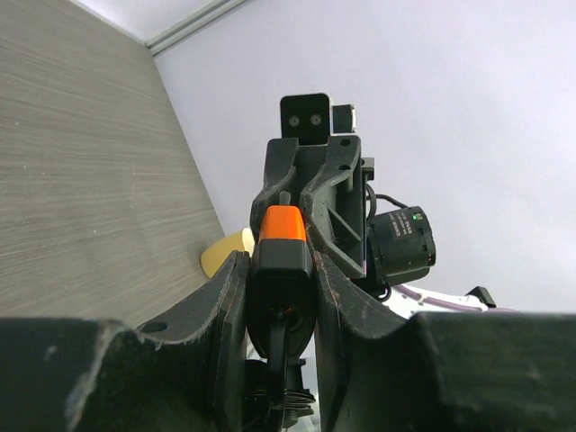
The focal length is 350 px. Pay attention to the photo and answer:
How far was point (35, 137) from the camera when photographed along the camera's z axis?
42.9cm

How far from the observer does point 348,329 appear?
0.07 meters

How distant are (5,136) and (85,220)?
125 millimetres

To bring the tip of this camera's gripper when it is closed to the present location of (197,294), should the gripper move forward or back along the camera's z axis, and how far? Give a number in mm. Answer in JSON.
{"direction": "back", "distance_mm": 53}

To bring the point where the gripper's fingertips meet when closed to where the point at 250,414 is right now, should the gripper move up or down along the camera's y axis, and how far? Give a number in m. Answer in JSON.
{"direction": "down", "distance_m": 0.041}

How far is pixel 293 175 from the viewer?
8.97 inches

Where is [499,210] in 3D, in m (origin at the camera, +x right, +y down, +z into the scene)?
(0.439, -0.016, 0.728)

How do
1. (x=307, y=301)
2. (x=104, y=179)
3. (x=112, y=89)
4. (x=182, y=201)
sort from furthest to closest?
(x=182, y=201) > (x=112, y=89) > (x=104, y=179) > (x=307, y=301)

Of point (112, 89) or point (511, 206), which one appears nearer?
point (112, 89)

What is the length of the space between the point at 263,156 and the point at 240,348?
748mm

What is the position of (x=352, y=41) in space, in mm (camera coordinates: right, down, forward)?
(137, -381, 760)

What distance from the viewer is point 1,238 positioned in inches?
13.57

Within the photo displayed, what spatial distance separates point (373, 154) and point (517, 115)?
0.952ft

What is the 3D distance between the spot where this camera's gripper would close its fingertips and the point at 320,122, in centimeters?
16.4

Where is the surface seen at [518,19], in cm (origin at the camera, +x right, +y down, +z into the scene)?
(45.4, -39.2, 68.9)

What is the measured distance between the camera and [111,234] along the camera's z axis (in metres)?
0.49

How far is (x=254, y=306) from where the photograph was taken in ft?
0.38

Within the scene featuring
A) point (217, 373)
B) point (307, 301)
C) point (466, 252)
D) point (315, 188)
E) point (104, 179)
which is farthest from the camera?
point (466, 252)

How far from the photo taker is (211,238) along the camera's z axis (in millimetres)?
758

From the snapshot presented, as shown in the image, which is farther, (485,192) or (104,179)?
(485,192)

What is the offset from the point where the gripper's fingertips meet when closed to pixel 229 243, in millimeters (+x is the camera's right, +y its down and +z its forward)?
(-108, 29, 508)

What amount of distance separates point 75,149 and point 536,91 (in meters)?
0.83

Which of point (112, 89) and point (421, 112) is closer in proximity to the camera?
point (112, 89)

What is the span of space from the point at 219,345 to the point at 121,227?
49.6 centimetres

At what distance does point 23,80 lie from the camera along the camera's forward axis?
0.45 m

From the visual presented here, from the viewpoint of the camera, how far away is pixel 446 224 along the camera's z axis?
754 mm

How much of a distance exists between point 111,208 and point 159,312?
16.7 cm
